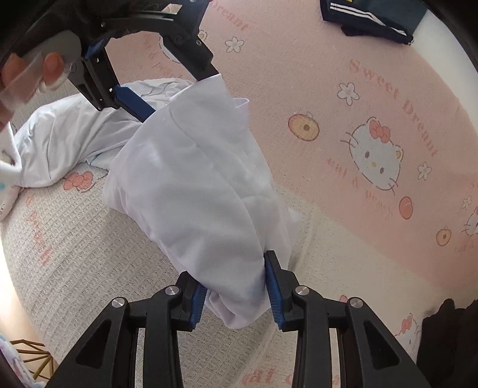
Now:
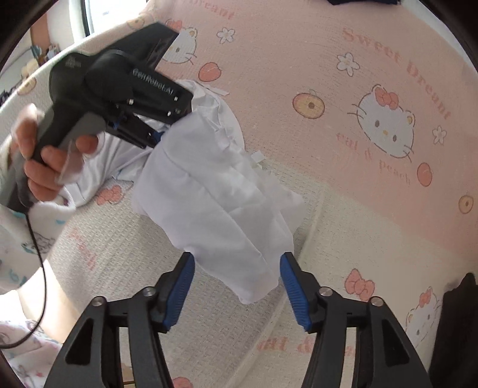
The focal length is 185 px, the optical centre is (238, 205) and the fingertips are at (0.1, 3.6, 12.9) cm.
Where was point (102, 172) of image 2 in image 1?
[77, 153]
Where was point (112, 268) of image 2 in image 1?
[67, 268]
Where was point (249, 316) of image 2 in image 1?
[231, 346]
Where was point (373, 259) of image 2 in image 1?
[359, 286]
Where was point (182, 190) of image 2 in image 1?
[186, 161]
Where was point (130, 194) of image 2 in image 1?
[102, 183]
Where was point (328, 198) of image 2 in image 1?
[318, 221]
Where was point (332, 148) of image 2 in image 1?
[323, 172]
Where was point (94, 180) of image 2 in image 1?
[66, 160]
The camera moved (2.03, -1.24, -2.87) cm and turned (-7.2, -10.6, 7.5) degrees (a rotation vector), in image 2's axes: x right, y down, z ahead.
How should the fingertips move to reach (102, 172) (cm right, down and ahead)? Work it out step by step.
In image 1: (77, 153)
Lens distortion: noticeable, but triangulation still works here
With the camera's turn undone = (77, 153) rotated by (7.2, 10.6, -7.5) degrees = (119, 153)
Shift in y = 153 − 172 = -19 px
Pixels from centre = 153 − 205 = -52 px
Depth = (focal length × move down − pixels from centre × move ahead) / shift = (185 × (-1.24) − (-52) × (-2.87)) / (-19) = (-229.4 − 149.24) / (-19) = -378.64 / (-19) = 19.9 cm
Right of the camera ≈ -18.6 cm
Down from the camera ≈ -4.5 cm
Offset = (right, down, depth) − fingertips = (-18.6, -4.5, 19.9) − (0.1, 3.6, 12.9) = (-18.7, -8.1, 7.0) cm
Between the fingers? no
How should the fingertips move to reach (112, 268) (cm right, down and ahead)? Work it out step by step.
In image 1: (67, 268)
Lens distortion: too large to triangulate
Depth by eye ≈ 16.3 cm
Right of the camera ≈ -14.3 cm
Down from the camera ≈ 7.1 cm
Offset = (right, down, depth) − fingertips = (-14.3, 7.1, 16.3) − (0.1, 3.6, 12.9) = (-14.4, 3.5, 3.4) cm
Between the fingers? no
